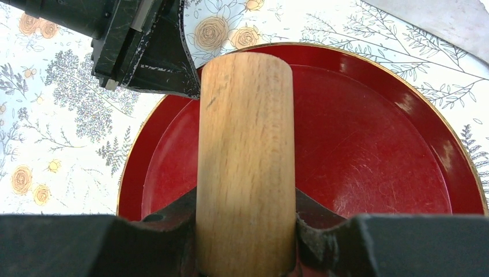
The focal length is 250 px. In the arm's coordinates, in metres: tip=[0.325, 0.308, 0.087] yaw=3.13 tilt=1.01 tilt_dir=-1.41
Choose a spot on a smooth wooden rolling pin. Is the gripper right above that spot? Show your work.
Smooth wooden rolling pin: pixel (245, 220)
Where the gripper would land: (270, 171)
Offset right in the picture ~ 0.019 m, ignoring height (the point only appears left of the landing spot because of the viewpoint)
Offset up in the picture ~ -0.014 m
Picture right, in the arm's axes = (cos(yaw), sin(yaw)) = (cos(3.13), sin(3.13)) = (-1.000, 0.012)
Picture up, in the arm's axes = (-sin(yaw), cos(yaw)) = (-0.012, -1.000)
Move = offset right * picture right + offset up * picture up = 0.019 * (-1.000, 0.012) + (-0.014) * (-0.012, -1.000) = (-0.019, 0.014) m
Target = tip + move = (0.325, 0.308) + (-0.019, 0.014) = (0.306, 0.322) m
Distance to move = sqrt((-0.019)**2 + 0.014**2) = 0.024 m
Lined up (within 0.02 m)? 0.024 >= 0.02, so no
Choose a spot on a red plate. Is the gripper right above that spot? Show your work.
Red plate: pixel (382, 161)
Where the gripper would land: (270, 171)
Offset right in the picture ~ 0.096 m
Offset up in the picture ~ 0.008 m
Picture right, in the arm's axes = (cos(yaw), sin(yaw)) = (cos(3.13), sin(3.13)) = (-1.000, 0.012)
Picture up, in the arm's axes = (-sin(yaw), cos(yaw)) = (-0.012, -1.000)
Move = offset right * picture right + offset up * picture up = 0.096 * (-1.000, 0.012) + 0.008 * (-0.012, -1.000) = (-0.096, -0.007) m
Target = tip + move = (0.325, 0.308) + (-0.096, -0.007) = (0.229, 0.301) m
Distance to move = sqrt((-0.096)**2 + (-0.007)**2) = 0.096 m
Lined up (within 0.02 m)? 0.096 >= 0.02, so no
